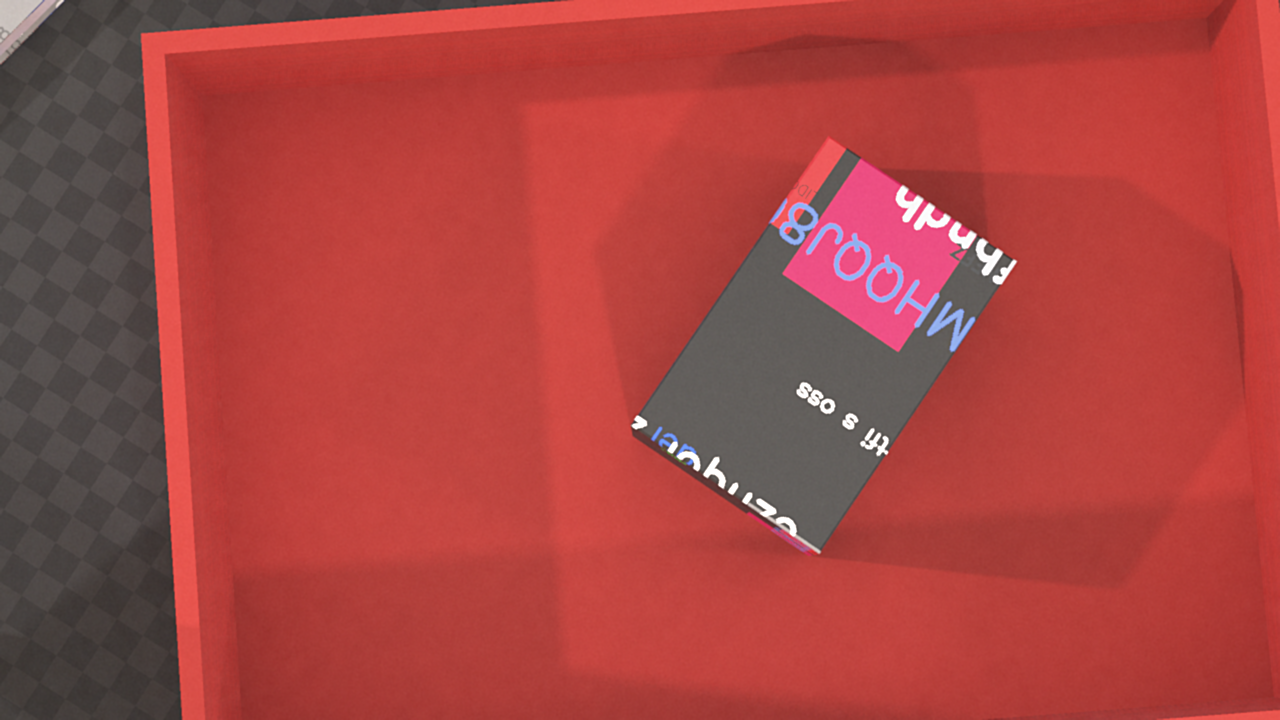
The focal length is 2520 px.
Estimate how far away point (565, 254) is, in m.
0.91
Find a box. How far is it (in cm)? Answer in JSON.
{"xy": [821, 347], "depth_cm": 84.2}
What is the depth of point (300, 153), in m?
0.91
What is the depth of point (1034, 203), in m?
0.91
